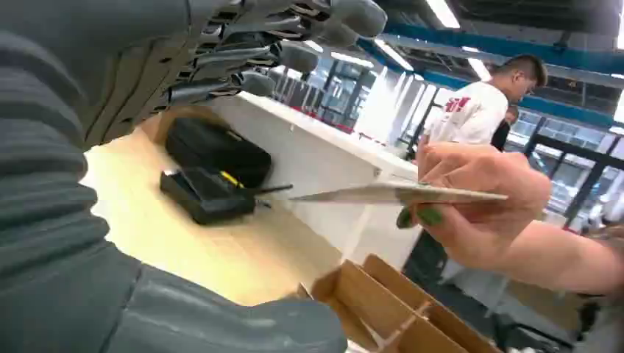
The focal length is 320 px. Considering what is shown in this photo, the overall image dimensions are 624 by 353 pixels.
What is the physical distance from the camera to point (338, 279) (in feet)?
1.351
